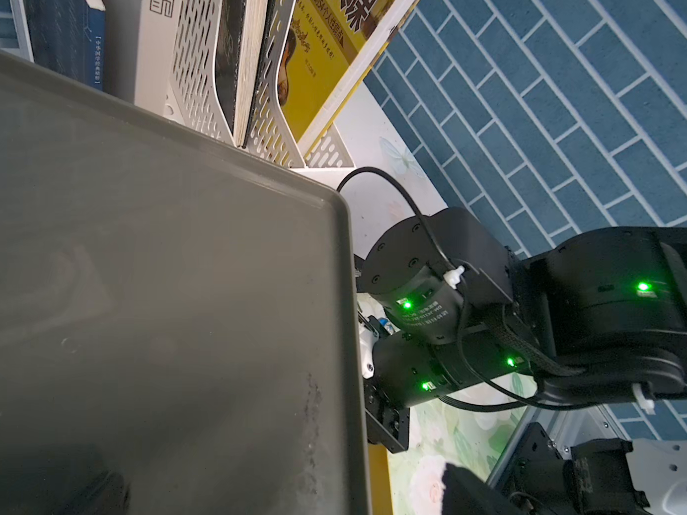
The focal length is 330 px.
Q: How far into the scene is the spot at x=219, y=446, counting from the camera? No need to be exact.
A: ~102 mm
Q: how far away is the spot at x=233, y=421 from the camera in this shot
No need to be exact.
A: ~108 mm
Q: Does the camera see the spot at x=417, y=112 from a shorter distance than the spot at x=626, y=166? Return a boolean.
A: false
